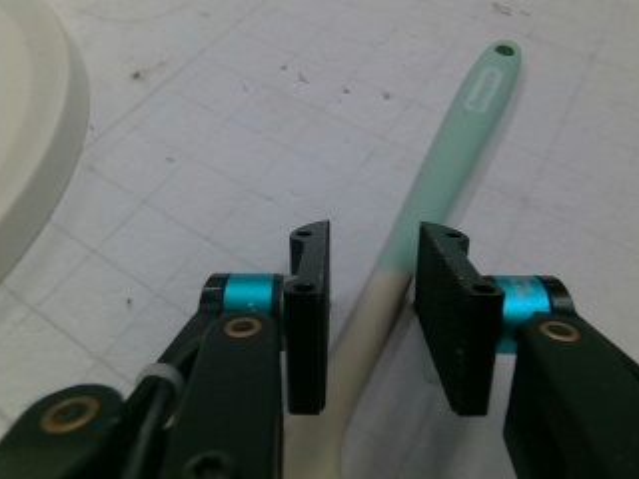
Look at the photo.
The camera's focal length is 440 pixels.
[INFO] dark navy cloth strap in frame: No
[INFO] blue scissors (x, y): Not found
